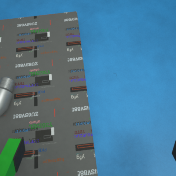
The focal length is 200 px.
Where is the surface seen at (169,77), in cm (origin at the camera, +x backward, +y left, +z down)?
(-20.2, -8.3, -1.1)

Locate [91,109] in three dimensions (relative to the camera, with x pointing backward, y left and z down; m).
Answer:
(-0.190, -0.004, 0.020)

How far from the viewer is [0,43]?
214 millimetres

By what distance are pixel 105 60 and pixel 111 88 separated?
33mm

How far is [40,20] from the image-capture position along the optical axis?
0.226 meters

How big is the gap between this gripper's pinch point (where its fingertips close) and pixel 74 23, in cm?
14.9

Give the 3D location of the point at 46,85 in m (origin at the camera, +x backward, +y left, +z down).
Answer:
(-0.191, 0.040, -0.003)

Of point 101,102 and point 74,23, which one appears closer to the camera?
point 101,102

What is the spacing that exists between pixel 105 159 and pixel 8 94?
10.3cm

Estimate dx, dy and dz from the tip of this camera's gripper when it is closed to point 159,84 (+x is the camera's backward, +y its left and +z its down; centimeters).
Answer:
(-7.7, -6.5, -3.9)

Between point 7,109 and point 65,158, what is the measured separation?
0.069 metres

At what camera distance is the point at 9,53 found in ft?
0.681

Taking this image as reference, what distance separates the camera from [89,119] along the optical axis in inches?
6.91

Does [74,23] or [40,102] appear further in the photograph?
[74,23]

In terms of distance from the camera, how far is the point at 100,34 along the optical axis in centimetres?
22.7

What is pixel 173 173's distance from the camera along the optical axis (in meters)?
0.165

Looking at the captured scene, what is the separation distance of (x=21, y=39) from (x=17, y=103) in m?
0.075

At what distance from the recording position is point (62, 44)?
0.211 meters

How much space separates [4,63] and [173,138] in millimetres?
180

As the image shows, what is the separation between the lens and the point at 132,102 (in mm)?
192

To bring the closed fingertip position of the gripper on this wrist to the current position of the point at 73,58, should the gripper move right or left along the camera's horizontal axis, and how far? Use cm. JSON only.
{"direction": "left", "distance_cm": 2.1}

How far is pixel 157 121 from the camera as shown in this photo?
0.602 feet

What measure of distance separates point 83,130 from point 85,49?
9.3cm
